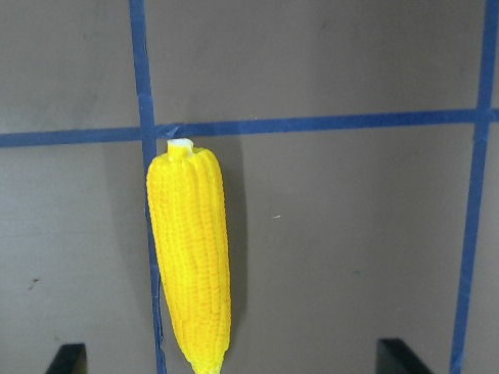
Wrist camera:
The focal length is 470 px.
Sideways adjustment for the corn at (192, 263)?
About 1.3 centimeters to the left.
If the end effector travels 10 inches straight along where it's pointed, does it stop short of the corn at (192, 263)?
No
